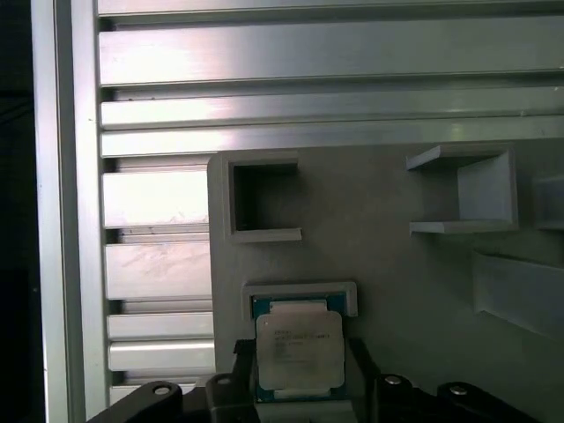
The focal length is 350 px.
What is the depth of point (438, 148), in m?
0.15
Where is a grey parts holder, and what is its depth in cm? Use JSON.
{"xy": [472, 175], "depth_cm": 17.2}
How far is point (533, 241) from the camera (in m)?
0.19
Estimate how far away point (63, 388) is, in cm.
19.3
